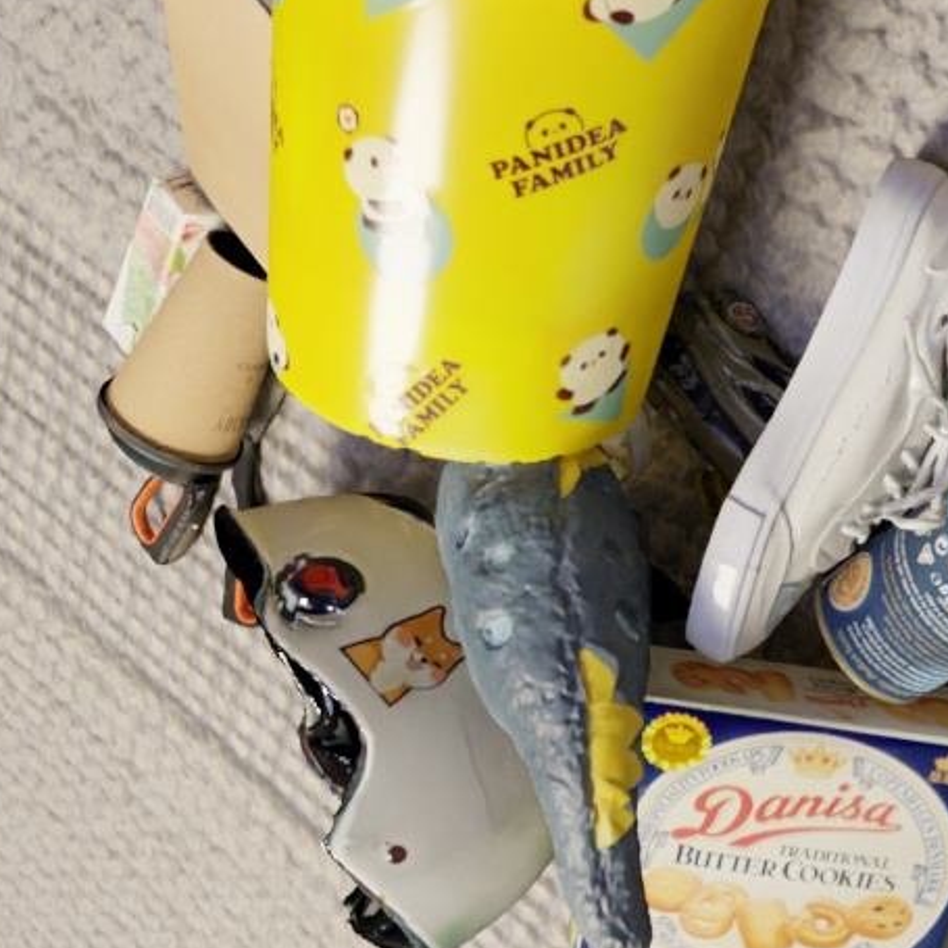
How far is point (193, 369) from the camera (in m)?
1.09
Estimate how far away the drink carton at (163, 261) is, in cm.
115.9
